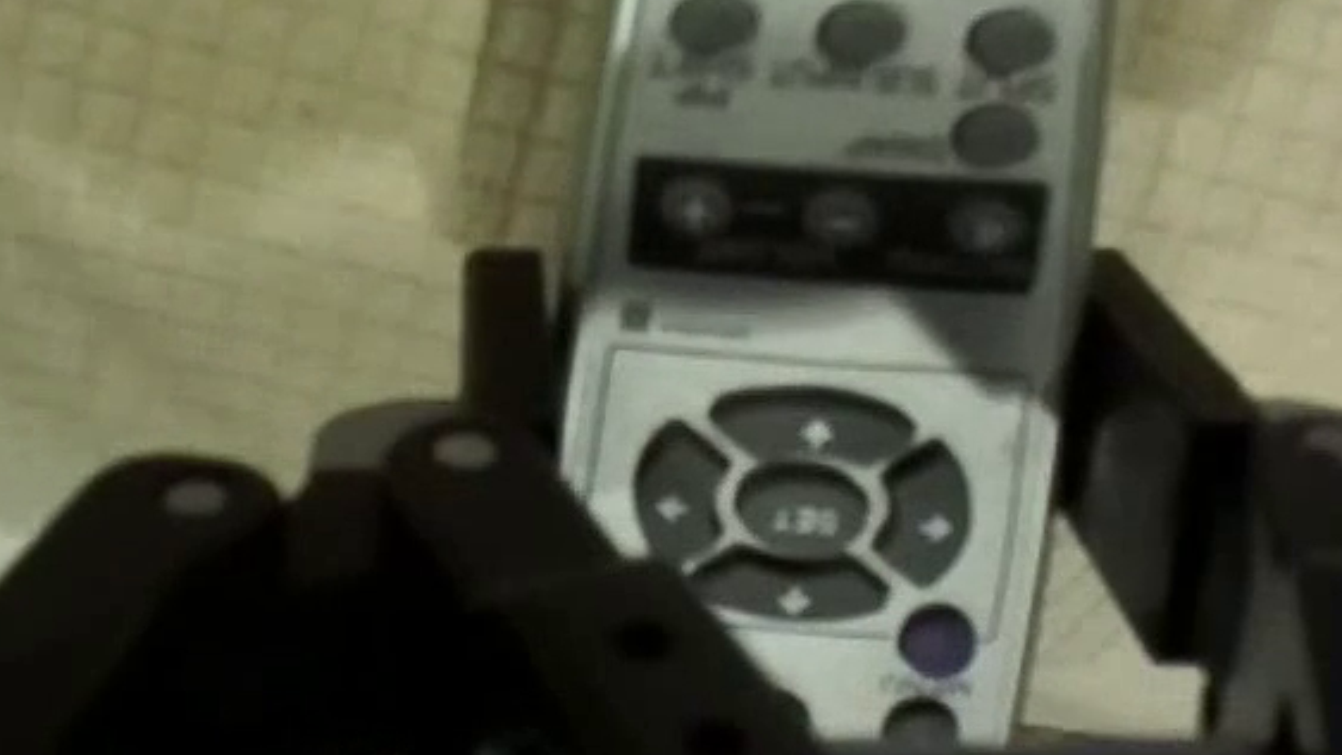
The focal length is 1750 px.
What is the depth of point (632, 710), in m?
0.091
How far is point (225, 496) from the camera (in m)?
0.117
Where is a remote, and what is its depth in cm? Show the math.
Position in the image: (828, 256)
Opposite edges: (609, 49), (1099, 122)
Apparent span = sqrt((1099 - 609)^2 + (122 - 49)^2) = 495 px
True span: about 4.2 cm
Distance = focal length * true span / apparent span = 1750 * 4.2 / 495 = 14.8 cm
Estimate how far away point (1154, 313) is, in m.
0.149
